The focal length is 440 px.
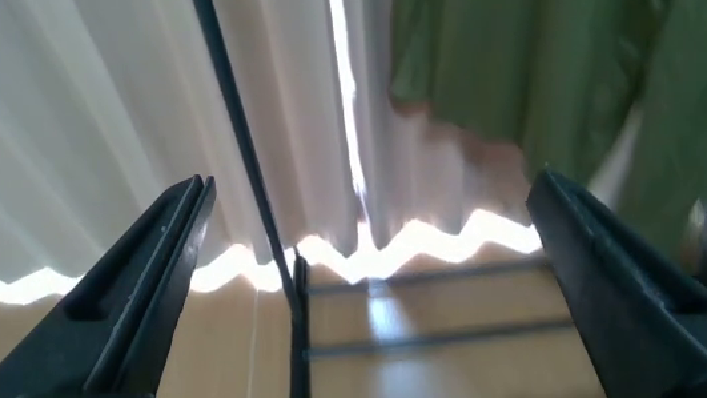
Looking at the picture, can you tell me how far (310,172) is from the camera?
3.139 ft

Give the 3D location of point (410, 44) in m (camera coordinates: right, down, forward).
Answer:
(0.094, -0.257, 0.737)

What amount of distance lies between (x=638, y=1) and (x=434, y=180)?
21.55 inches

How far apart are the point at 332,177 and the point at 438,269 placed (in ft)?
1.140

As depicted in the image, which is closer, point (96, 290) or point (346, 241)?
point (96, 290)

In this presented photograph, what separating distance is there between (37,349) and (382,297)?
952 mm

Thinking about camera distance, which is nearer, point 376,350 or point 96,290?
point 96,290

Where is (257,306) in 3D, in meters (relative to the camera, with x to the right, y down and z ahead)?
(-0.228, 0.256, 1.033)

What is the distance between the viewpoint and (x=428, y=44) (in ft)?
2.383

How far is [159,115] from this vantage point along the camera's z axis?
0.813 meters

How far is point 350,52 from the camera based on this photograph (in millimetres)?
744

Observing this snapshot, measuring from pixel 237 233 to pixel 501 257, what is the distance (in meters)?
0.641

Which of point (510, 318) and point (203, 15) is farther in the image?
point (510, 318)

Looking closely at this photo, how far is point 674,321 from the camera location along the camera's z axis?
10.0 cm

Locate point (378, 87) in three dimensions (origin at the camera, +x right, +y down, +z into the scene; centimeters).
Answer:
(4.5, -20.2, 79.8)

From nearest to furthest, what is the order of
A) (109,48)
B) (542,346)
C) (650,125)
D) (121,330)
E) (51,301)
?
(121,330), (650,125), (109,48), (542,346), (51,301)

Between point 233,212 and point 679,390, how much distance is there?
0.999 m

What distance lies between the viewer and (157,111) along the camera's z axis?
808 millimetres

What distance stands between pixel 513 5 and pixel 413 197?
0.532 metres

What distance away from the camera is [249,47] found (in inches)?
30.20

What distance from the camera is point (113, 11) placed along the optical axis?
681 mm

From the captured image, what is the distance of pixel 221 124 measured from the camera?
0.831m

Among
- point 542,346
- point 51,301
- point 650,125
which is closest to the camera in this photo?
point 650,125
